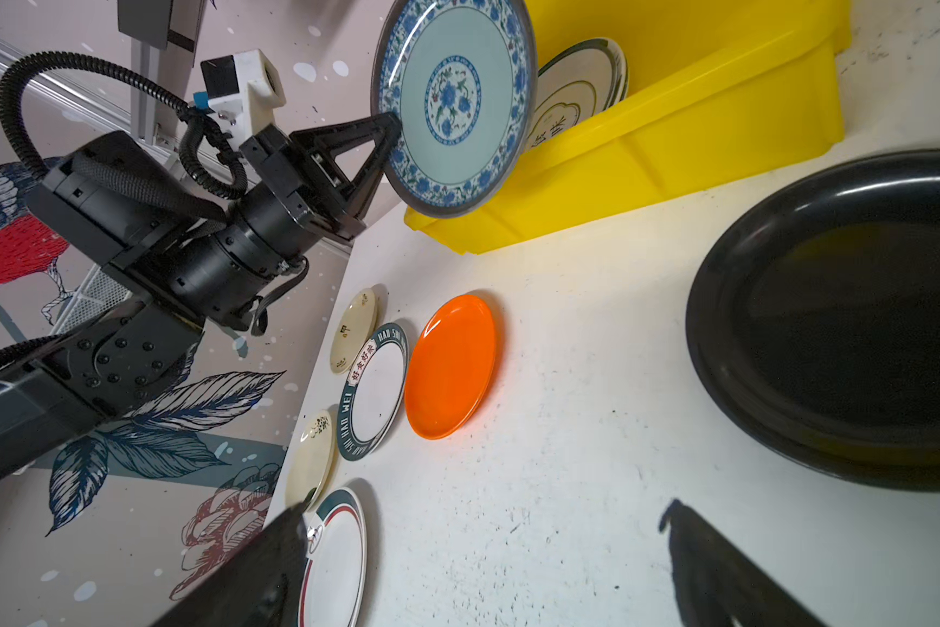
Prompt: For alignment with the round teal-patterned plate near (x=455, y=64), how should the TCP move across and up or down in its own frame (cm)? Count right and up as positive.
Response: [-2.6, 12.3]

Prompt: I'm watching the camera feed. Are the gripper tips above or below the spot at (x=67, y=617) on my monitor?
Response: above

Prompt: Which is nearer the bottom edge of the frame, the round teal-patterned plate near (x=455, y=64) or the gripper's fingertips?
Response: the gripper's fingertips

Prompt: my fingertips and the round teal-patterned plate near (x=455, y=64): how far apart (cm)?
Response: 28.7

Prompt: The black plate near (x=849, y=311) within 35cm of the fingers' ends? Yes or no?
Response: yes

